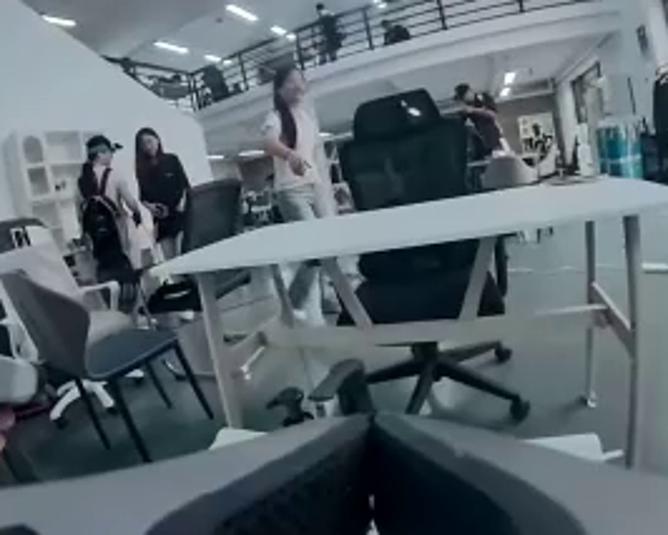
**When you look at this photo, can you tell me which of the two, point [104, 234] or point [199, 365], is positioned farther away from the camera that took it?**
From the camera's viewpoint, the farther of point [104, 234] and point [199, 365] is point [104, 234].

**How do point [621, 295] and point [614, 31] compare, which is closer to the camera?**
Of the two, point [621, 295] and point [614, 31], the one nearest the camera is point [621, 295].

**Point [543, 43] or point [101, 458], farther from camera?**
Of point [543, 43] and point [101, 458], the more remote from the camera is point [543, 43].

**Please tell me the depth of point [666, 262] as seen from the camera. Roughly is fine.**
Seen from the camera, point [666, 262] lies at a depth of 1.8 metres.

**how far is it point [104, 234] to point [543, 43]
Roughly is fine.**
As the crow flies, point [104, 234] to point [543, 43] is 5.9 metres.

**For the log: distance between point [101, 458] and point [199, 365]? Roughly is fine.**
The distance of point [101, 458] from point [199, 365] is about 0.7 metres.

